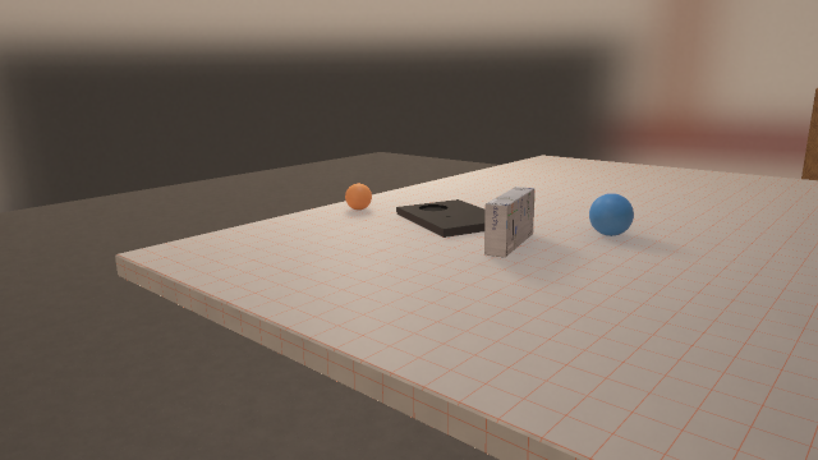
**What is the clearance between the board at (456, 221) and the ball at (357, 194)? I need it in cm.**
Around 4.9 centimeters.

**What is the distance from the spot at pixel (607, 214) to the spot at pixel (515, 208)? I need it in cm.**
Around 13.3 centimeters.

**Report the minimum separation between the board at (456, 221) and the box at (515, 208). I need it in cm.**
Around 2.2 centimeters.

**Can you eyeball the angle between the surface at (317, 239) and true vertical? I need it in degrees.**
Around 90°.

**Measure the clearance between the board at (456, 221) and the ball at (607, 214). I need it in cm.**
Around 10.4 centimeters.

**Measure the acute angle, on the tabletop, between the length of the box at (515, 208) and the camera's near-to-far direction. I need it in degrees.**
Around 28°.

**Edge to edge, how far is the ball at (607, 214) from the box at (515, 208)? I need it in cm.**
Around 7.3 centimeters.

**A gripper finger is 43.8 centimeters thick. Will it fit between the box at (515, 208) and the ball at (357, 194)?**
Nope.

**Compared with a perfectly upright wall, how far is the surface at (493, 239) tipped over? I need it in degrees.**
Around 0°.

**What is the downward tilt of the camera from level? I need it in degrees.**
Around 15°.

